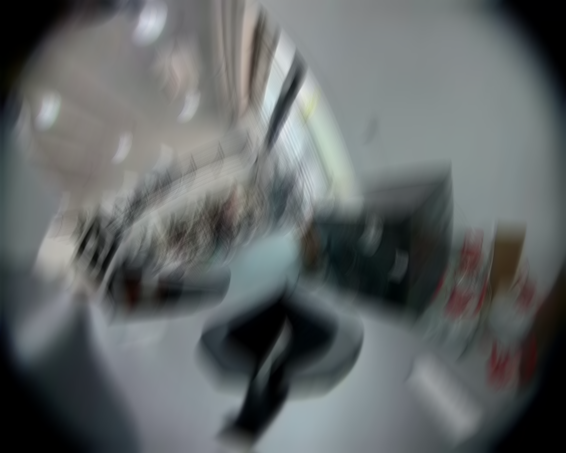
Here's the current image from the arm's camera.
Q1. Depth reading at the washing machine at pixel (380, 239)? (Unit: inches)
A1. It's roughly 12.8 in from the lens.

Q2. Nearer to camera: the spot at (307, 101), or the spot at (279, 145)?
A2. The spot at (307, 101) is closer.

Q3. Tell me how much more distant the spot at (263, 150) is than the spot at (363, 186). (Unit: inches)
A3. 119.1 in, approximately.

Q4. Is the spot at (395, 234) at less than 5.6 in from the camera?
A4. no

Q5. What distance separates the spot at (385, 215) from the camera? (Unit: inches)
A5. Somewhere near 11.6 in.

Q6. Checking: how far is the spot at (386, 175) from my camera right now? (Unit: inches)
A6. I'd say 34.3 in.

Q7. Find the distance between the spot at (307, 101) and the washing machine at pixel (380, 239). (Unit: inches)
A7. Roughly 86.7 in in a straight line.

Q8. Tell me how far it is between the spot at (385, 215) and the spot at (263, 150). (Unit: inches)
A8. I'd say 165.5 in.

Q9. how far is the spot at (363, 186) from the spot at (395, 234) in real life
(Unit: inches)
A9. Estimated: 21.7 in.

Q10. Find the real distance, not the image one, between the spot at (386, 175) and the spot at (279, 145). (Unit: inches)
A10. Just about 114.9 in.

